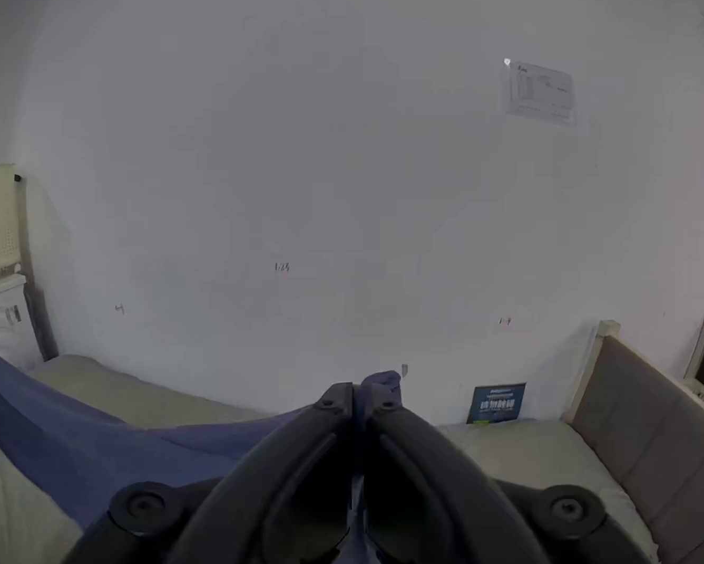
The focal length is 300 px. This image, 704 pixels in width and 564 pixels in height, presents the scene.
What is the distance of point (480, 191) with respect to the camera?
0.671 m

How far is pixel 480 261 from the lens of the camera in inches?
28.31

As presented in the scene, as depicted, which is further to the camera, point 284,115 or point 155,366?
point 155,366

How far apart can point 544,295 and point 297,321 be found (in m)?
0.688

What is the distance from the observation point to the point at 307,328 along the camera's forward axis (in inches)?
31.59

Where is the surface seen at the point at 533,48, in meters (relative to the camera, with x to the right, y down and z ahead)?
(0.489, -0.620, 0.538)

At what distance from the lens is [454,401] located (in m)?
0.838

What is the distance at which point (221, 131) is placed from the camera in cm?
66.9

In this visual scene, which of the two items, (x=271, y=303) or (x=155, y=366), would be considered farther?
(x=155, y=366)

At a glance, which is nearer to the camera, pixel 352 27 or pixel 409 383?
pixel 352 27

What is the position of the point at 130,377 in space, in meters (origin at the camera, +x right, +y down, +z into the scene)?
(-0.842, 0.381, 0.911)

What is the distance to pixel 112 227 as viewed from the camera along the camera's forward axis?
2.527 ft

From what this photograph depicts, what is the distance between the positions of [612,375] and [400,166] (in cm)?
81.4

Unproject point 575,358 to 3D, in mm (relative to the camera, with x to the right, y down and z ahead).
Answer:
(712, 264, 774)

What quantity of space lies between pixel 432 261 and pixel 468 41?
23.29 inches

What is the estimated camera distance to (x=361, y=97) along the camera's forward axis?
2.057 feet

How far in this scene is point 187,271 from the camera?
78.6 cm

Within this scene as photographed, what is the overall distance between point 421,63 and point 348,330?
0.715 meters

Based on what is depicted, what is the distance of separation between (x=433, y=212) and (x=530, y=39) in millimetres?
581

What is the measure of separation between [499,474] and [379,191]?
780mm

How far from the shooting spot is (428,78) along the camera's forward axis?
23.59 inches
